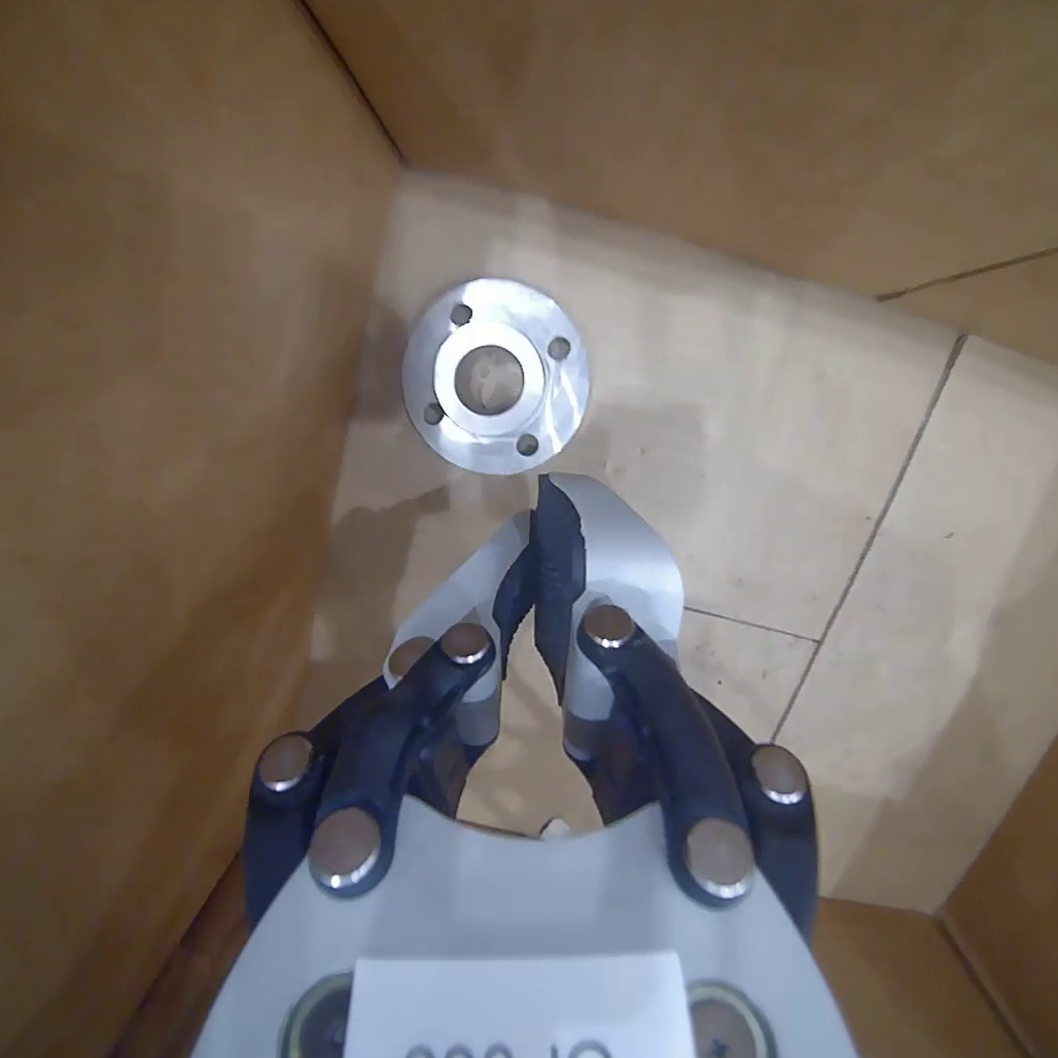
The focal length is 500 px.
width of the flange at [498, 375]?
My estimate is 2.2 inches.
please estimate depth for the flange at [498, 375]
The camera is 6.1 inches from the flange at [498, 375].
